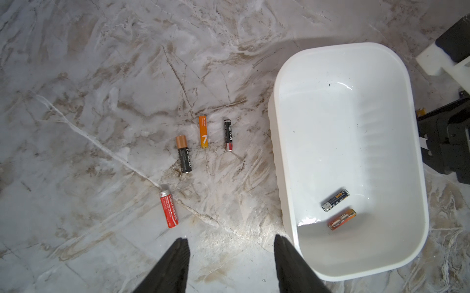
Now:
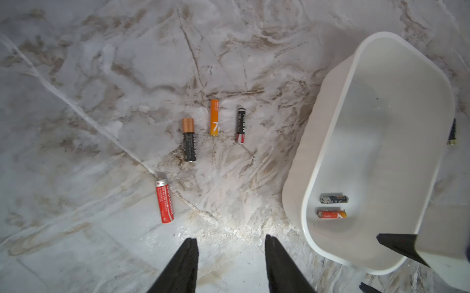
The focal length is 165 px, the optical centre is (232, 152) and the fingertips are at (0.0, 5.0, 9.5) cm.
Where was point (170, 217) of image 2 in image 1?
[174, 222]
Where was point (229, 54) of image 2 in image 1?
[210, 74]
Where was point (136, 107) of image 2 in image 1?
[139, 133]
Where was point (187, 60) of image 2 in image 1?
[175, 87]
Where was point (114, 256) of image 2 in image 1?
[134, 259]
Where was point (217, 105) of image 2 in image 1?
[205, 120]
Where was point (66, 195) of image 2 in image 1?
[94, 211]
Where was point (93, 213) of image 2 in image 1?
[115, 224]
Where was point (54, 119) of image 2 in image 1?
[80, 152]
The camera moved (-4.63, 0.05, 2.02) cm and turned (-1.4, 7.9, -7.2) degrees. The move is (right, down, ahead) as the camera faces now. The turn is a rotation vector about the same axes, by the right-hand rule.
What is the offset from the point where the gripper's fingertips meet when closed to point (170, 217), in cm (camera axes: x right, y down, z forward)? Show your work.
Match in image 1: (174, 222)
Lens distortion: small
Corrected for the turn = (174, 222) rotated by (1.4, -7.9, 7.2) degrees = (139, 212)
Shift in x = 139 − 170 = -31 px
Pixels from centre = 139 − 232 = -93 px
Depth = (focal length × move right − pixels from centre × move ahead) ÷ shift = (165 × (-4.63) − (-93) × 2.02) ÷ (-31) = (-763.95 − (-187.86)) ÷ (-31) = -576.09 ÷ (-31) = 18.6 cm
Right of the camera ≈ -7.0 cm
Down from the camera ≈ 6.8 cm
Offset = (right, down, depth) − fingertips = (-7.0, 6.8, 18.6) − (0.0, 5.0, 9.5) = (-7.0, 1.8, 9.1) cm
Would the fingertips close on that exact spot? no
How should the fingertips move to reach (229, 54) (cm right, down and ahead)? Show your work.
Match in image 1: (210, 74)
Lens distortion: small
Corrected for the turn = (210, 74) rotated by (1.4, -7.9, 7.2) degrees = (197, 63)
Shift in x = 197 − 229 = -32 px
Pixels from centre = 197 − 232 = -35 px
Depth = (focal length × move right − pixels from centre × move ahead) ÷ shift = (165 × (-4.63) − (-35) × 2.02) ÷ (-32) = (-763.95 − (-70.7)) ÷ (-32) = -693.25 ÷ (-32) = 21.7 cm
Right of the camera ≈ -0.4 cm
Down from the camera ≈ -12.1 cm
Offset = (right, down, depth) − fingertips = (-0.4, -12.1, 21.7) − (0.0, 5.0, 9.5) = (-0.4, -17.1, 12.2) cm
Would the fingertips close on that exact spot? no
